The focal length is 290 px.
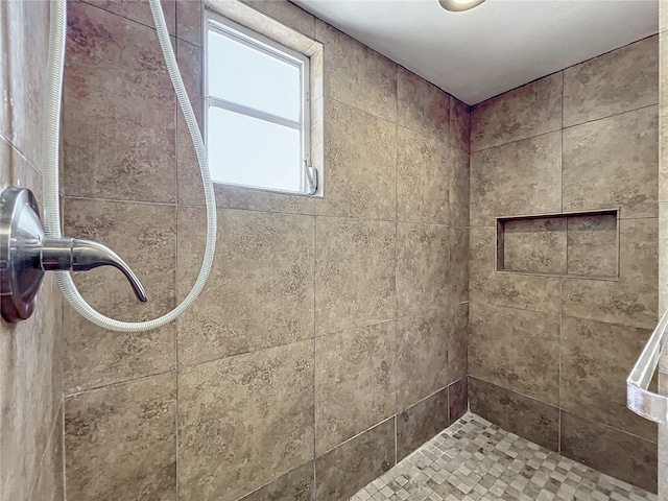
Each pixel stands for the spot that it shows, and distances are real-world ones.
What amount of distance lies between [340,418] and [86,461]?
2.98ft

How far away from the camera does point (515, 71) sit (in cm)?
162

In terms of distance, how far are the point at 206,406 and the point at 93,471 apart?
0.30m

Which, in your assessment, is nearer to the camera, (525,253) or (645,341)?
(645,341)

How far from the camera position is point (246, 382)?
1062 mm

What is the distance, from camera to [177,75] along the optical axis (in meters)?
0.58

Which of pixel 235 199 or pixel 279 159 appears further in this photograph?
pixel 279 159

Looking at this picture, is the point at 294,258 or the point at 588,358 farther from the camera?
the point at 588,358

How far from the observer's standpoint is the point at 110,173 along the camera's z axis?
0.82m

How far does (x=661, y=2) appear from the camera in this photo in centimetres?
84

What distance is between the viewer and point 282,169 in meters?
1.29

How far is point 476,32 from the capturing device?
4.33ft

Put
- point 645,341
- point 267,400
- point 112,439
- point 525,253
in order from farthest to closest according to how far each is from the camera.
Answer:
point 525,253
point 645,341
point 267,400
point 112,439

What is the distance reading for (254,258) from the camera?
1.08 m

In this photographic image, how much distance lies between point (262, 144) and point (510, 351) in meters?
1.86

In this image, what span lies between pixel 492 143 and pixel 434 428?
1.83 meters

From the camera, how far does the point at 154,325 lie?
546mm

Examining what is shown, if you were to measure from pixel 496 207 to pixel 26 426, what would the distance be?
216cm

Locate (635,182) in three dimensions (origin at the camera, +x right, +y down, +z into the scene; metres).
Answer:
(1.44, -0.33, 1.39)

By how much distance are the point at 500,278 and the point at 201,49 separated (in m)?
1.95

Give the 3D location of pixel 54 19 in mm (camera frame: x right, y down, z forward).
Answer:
(-368, -305, 382)

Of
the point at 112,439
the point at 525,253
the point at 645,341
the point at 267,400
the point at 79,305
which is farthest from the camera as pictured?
the point at 525,253

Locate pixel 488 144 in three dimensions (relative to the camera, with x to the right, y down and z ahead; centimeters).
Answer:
(102, -70, 191)
